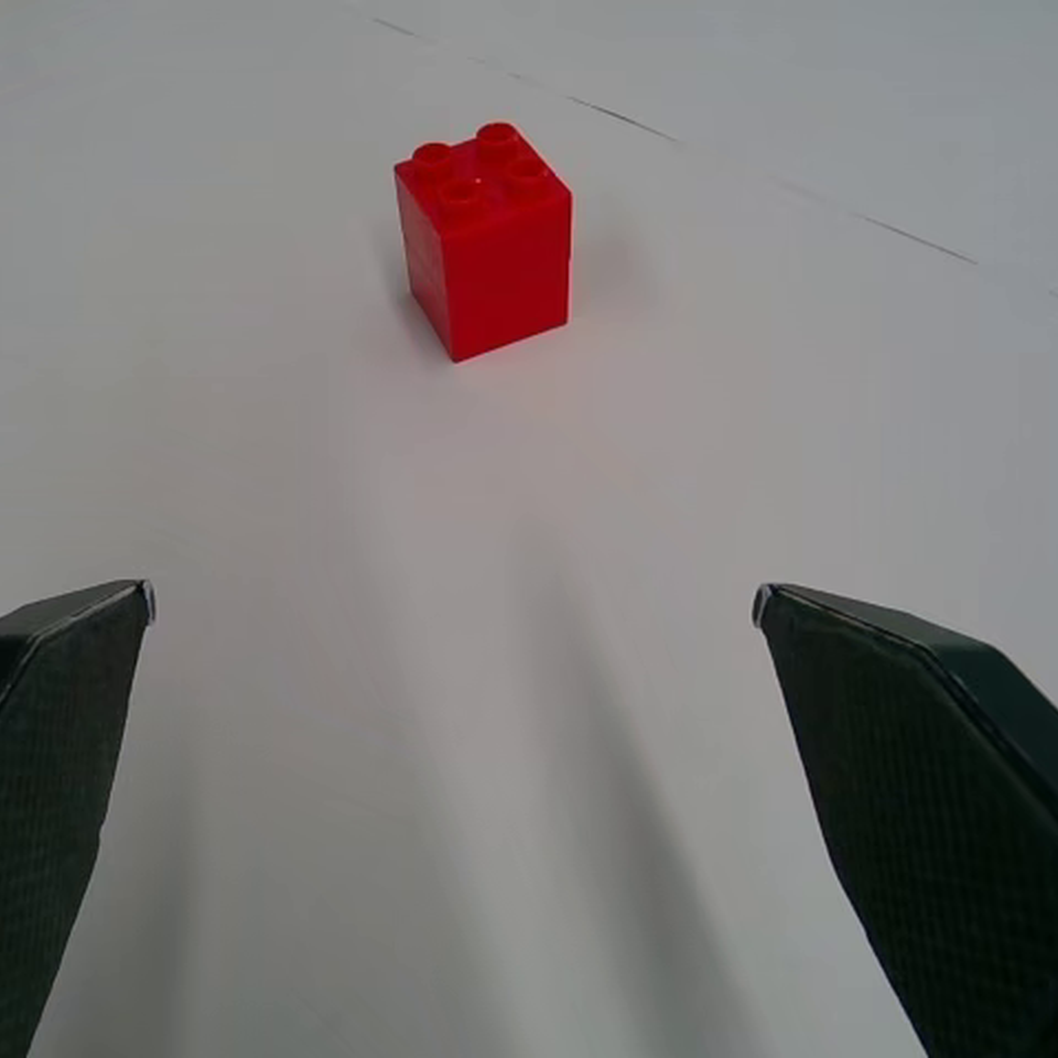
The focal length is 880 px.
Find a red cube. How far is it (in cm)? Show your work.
Location: (486, 210)
Opposite edges: (460, 145), (521, 338)
Size in the image = sqrt((521 - 460)^2 + (338 - 145)^2) = 202 px
Real size ≈ 4.8 cm
Distance from the camera = focal length * real size / size in the image = 880 * 4.8 / 202 = 20.9 cm
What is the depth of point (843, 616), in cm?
8.4
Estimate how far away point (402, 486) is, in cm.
19.8
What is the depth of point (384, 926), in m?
0.138
